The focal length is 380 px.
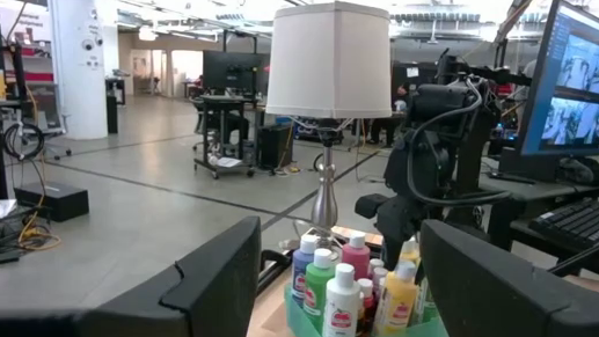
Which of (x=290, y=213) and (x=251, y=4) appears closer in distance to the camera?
(x=290, y=213)

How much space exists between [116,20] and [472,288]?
6129 mm

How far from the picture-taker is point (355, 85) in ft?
1.997

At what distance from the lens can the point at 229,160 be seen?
3.873m

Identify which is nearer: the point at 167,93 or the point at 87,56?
the point at 87,56

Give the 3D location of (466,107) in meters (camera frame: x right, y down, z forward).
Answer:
(0.177, -0.065, 0.393)

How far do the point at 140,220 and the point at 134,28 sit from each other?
392.6 cm

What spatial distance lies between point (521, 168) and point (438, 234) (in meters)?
1.157

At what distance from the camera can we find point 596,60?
1011mm

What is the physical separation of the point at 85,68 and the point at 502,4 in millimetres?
5126

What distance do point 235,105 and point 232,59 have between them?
44.9 centimetres

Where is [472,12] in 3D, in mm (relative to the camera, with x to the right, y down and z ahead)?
(2282, -2069, 4872)

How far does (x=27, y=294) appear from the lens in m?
1.852

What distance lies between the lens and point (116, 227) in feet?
8.288

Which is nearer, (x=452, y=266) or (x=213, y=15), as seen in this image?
(x=452, y=266)

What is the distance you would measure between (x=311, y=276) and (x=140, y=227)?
7.545ft

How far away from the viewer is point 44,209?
2611mm

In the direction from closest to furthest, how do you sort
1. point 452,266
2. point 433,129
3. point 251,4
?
point 452,266 → point 433,129 → point 251,4

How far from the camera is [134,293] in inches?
2.55

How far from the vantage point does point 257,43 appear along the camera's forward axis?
5452mm

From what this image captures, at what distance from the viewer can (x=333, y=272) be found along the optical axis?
0.543 m

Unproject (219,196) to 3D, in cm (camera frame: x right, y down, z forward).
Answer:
(-66.2, 23.0, 313.3)

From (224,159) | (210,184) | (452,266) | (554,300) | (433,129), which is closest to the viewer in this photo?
(554,300)
